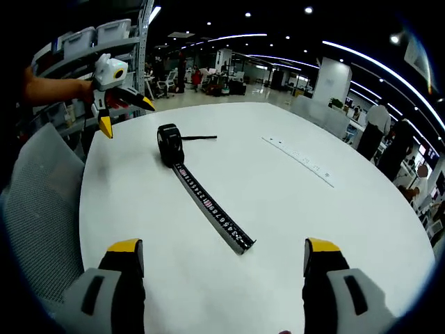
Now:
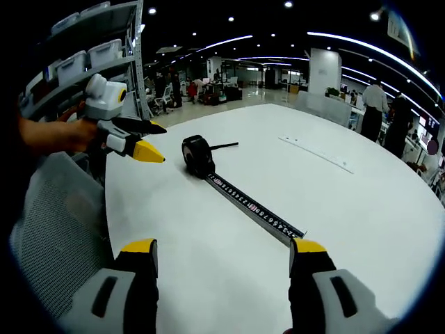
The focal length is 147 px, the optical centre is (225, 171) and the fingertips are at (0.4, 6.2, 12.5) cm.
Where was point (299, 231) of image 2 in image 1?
[249, 237]
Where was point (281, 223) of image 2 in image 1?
[232, 225]
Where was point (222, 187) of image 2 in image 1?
[185, 178]
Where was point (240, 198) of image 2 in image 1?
[199, 192]
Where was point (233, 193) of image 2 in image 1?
[193, 186]
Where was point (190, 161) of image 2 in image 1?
[162, 148]
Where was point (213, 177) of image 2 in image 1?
[179, 167]
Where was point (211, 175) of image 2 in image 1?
[178, 164]
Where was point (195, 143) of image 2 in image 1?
[167, 131]
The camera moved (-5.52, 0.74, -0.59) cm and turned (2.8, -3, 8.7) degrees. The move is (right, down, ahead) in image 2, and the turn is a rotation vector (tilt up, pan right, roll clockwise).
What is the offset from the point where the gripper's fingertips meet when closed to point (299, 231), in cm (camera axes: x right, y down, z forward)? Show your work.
Match in image 1: (249, 237)
Lens distortion: too large to triangulate
Estimated depth ≈ 19.7 cm
Right of the camera ≈ 11.6 cm
Down from the camera ≈ 9.3 cm
From the fingertips = (right, down, depth) - fingertips = (11.6, 9.3, 19.7) - (0.4, 6.2, 12.5) = (11.2, 3.1, 7.2) cm
Between the fingers? no
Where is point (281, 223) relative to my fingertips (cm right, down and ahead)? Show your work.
Match in image 1: (232, 225)
Lens distortion: too large to triangulate
Estimated depth ≈ 21.5 cm
Right of the camera ≈ 9.1 cm
Down from the camera ≈ 8.3 cm
From the fingertips = (right, down, depth) - fingertips = (9.1, 8.3, 21.5) - (0.4, 6.2, 12.5) = (8.7, 2.1, 9.0) cm
Between the fingers? no
